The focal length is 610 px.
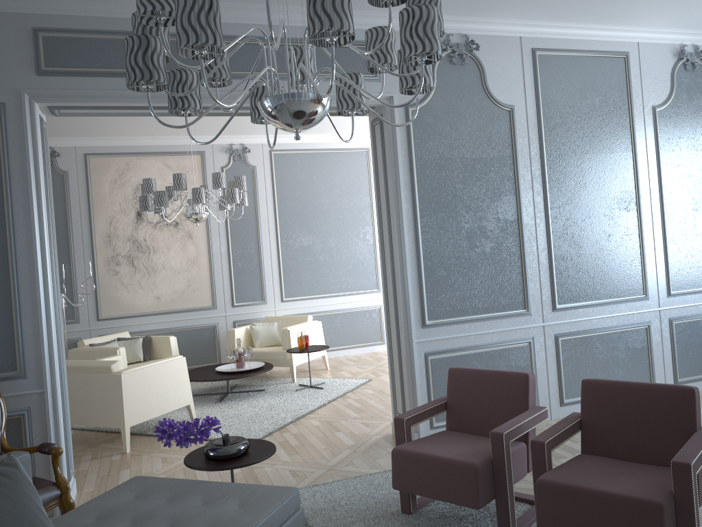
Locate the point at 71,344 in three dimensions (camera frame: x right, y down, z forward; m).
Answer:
(-3.02, 0.99, 6.57)

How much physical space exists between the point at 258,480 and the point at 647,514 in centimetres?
216

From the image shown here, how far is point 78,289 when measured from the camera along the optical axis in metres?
6.61

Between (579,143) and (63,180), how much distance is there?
207 inches

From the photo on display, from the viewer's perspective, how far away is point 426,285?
3931 mm

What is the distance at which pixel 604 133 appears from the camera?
174 inches

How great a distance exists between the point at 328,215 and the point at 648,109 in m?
3.94

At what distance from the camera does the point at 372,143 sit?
411cm

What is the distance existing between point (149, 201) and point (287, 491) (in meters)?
3.84

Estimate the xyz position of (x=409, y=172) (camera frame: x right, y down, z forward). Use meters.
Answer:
(0.38, -0.52, 3.92)

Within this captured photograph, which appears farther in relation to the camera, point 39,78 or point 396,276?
point 396,276

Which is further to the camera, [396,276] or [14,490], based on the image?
[396,276]

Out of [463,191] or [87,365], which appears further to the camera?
[87,365]

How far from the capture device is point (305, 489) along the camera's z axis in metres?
3.26

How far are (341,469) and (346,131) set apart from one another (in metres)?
4.71

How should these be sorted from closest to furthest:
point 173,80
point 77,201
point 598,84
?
1. point 173,80
2. point 598,84
3. point 77,201

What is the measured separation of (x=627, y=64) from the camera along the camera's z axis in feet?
14.7

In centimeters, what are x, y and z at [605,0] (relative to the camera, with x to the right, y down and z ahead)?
(163, -162, 390)

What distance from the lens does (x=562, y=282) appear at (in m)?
4.27

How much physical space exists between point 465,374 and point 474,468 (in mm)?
653

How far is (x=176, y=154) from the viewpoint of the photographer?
6963 millimetres

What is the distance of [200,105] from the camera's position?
2120 mm

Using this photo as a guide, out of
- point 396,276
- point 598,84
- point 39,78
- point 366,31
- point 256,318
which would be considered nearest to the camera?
point 366,31
